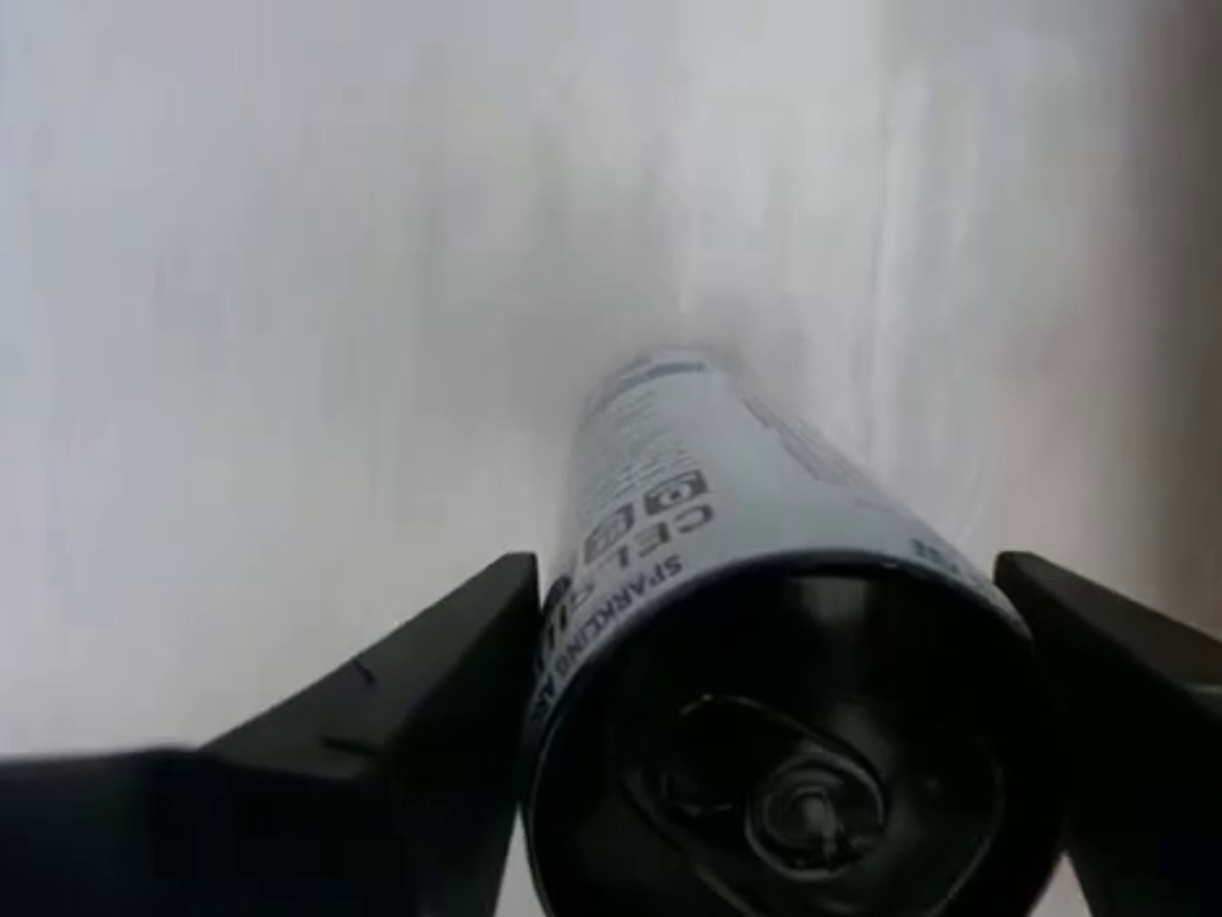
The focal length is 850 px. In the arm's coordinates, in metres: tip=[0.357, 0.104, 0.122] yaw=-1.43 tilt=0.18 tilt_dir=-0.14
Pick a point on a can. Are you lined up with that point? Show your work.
Can: pixel (776, 683)
Where the gripper would land: (772, 613)
Gap right in the image ≈ -0.004 m
Gap up in the image ≈ 0.004 m
Image right, in the arm's axes = (cos(yaw), sin(yaw)) = (cos(-1.43), sin(-1.43)) = (0.140, -0.990)
Image up, in the arm's axes = (-sin(yaw), cos(yaw)) = (0.990, 0.140)
Move = gap right · image right + gap up · image up = -0.004 · (0.140, -0.990) + 0.004 · (0.990, 0.140) = (0.003, 0.005) m
Target = tip + move = (0.357, 0.104) + (0.003, 0.005) = (0.360, 0.109) m
Distance to move = √(0.003² + 0.005²) = 0.006 m
Lined up (within 0.02 m)? 0.006 < 0.02, so yes
